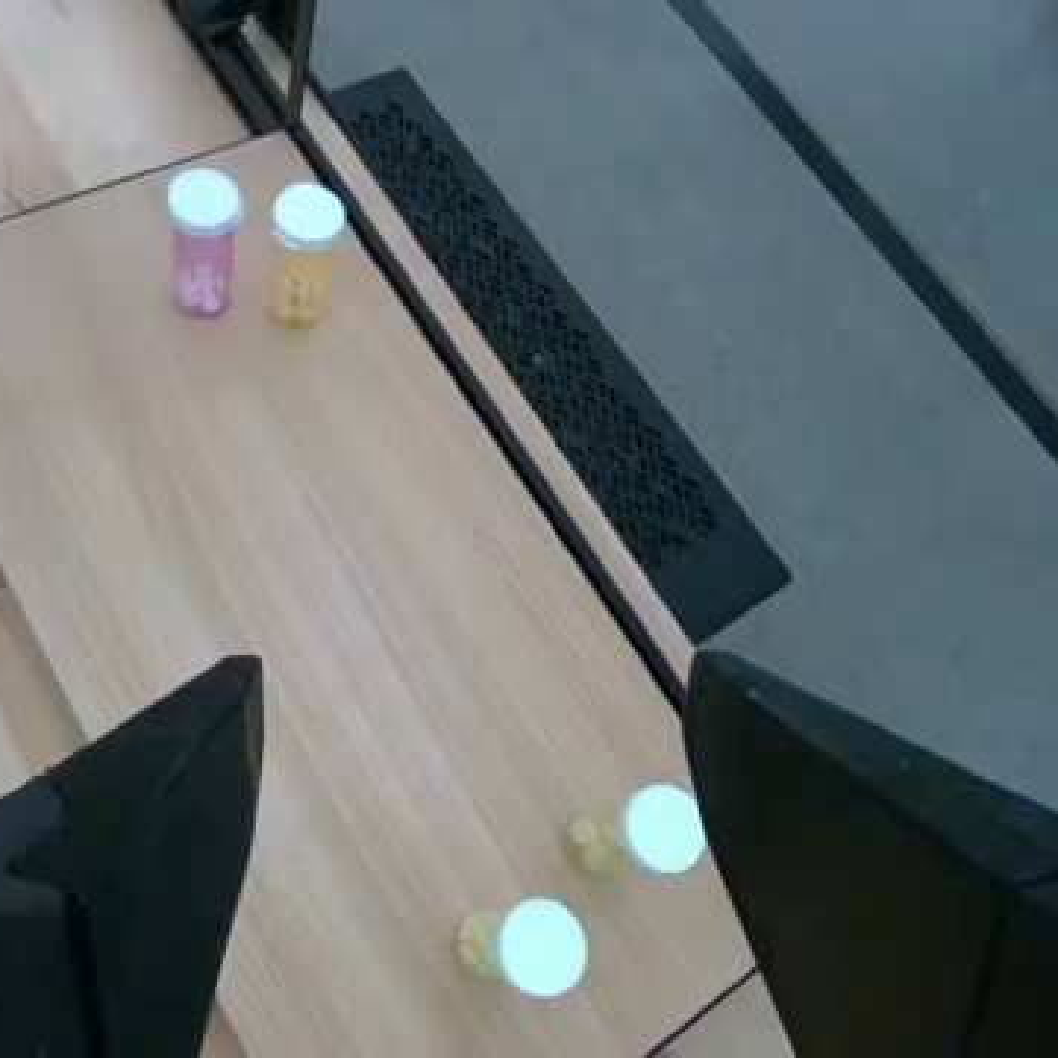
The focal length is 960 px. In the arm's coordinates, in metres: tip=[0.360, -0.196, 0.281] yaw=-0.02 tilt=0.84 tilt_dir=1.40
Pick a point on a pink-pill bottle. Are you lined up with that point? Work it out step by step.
Pink-pill bottle: pixel (207, 195)
Where the gripper would land, going straight down: (305, 905)
Offset right in the picture ≈ -0.054 m
Offset up in the picture ≈ 0.235 m
Picture right, in the arm's axes = (cos(yaw), sin(yaw)) = (cos(-0.02), sin(-0.02)) = (1.000, -0.020)
Picture up, in the arm's axes = (-sin(yaw), cos(yaw)) = (0.020, 1.000)
Move = offset right × picture right + offset up × picture up = -0.054 × (1.000, -0.020) + 0.235 × (0.020, 1.000) = (-0.049, 0.236) m
New position = tip + move = (0.360, -0.196) + (-0.049, 0.236) = (0.311, 0.040) m
Distance to move = √((-0.049)² + 0.236²) = 0.241 m
Lined up (within 0.02 m)? 0.241 ≥ 0.02, so no
